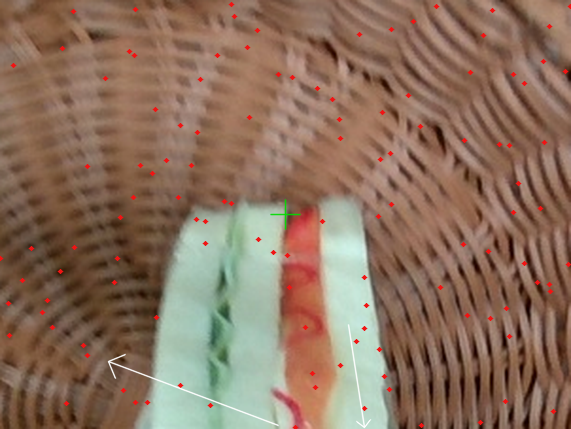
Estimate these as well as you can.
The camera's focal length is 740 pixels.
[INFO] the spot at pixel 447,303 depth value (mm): 206
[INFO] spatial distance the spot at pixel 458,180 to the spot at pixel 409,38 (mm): 43
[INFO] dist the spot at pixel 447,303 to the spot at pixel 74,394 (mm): 110
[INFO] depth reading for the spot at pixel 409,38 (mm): 183
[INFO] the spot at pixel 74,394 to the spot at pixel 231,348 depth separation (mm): 52
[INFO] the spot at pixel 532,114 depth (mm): 176
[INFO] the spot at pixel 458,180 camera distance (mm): 204
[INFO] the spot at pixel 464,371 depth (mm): 208
